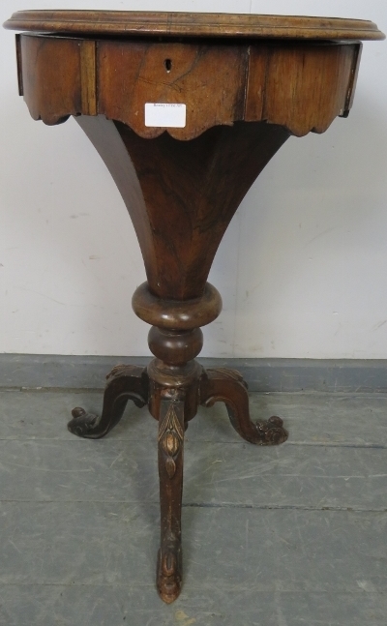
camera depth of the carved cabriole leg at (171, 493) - 1.22 m
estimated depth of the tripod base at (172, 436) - 1.23 m
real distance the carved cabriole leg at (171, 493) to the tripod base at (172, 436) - 0.07 m
